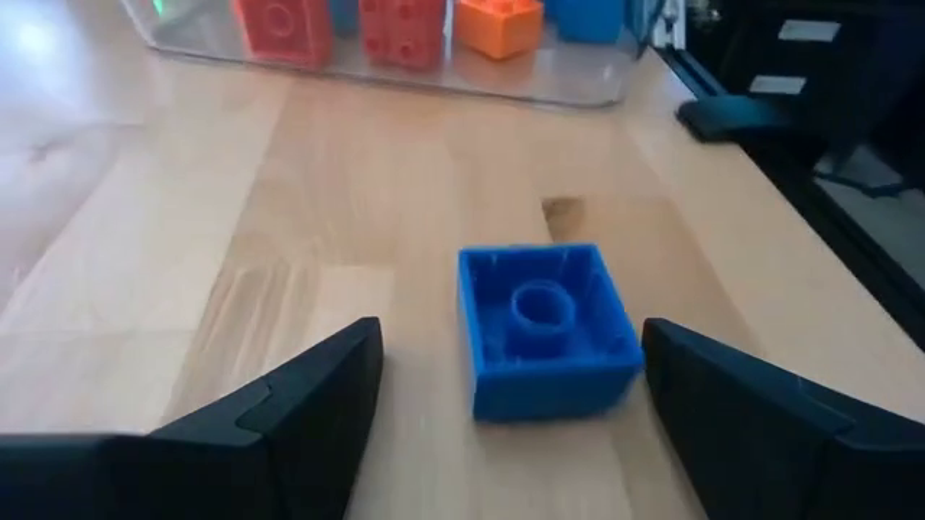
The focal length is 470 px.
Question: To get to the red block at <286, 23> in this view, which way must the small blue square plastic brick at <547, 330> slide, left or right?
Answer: left

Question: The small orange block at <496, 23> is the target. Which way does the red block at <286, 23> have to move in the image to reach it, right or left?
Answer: right

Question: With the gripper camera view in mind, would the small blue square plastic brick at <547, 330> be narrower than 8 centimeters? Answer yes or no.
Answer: yes

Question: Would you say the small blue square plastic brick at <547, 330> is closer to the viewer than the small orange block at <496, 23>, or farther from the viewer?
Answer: closer

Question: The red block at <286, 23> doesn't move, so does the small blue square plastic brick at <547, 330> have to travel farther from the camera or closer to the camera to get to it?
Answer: farther

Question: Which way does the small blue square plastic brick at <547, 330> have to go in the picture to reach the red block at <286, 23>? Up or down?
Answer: up

